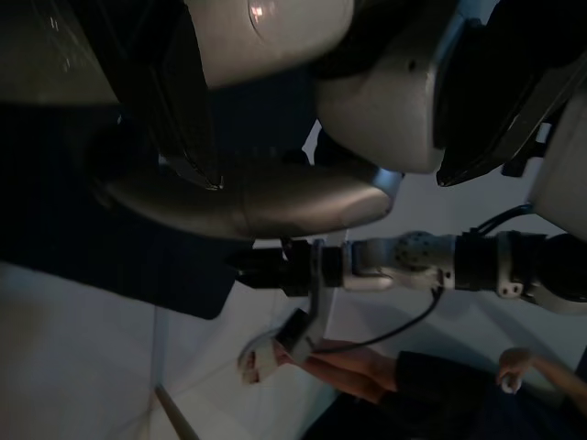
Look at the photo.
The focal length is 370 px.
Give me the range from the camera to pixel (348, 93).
23.5 centimetres or so.
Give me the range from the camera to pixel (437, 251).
Approximately 36.2 centimetres.
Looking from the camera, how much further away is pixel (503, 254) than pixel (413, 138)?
by 10.3 centimetres
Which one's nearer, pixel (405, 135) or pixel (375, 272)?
Looks like pixel (405, 135).
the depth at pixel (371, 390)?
The camera is 117.2 centimetres from pixel (371, 390).
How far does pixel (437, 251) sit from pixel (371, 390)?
Around 97.0 centimetres.
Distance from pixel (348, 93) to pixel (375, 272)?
It's about 22.0 centimetres.
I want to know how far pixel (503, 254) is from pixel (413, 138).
Somewhere around 17.8 centimetres.
